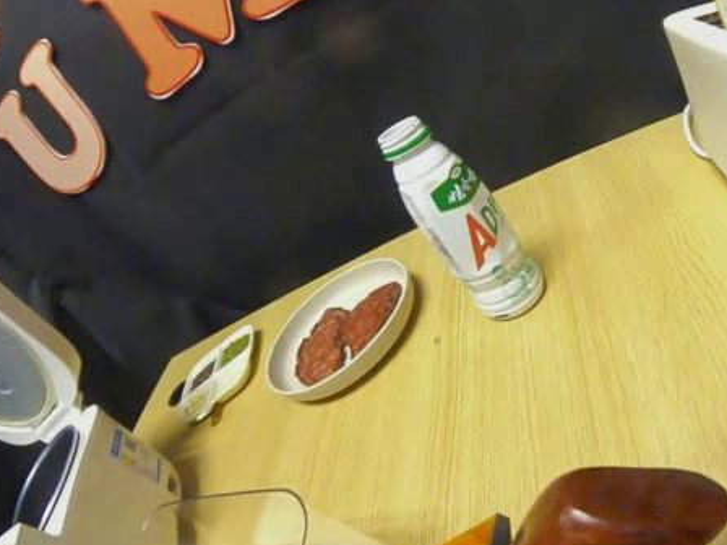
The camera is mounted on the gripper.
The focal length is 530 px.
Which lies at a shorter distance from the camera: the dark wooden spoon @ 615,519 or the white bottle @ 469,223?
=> the dark wooden spoon
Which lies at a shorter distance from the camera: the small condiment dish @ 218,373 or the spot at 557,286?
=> the spot at 557,286
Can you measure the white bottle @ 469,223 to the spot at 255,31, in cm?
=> approx. 48.6 centimeters
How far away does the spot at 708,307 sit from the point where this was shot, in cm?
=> approx. 28.6 centimeters
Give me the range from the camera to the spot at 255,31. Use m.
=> approx. 0.638 meters
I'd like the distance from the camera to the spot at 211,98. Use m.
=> approx. 0.717 meters
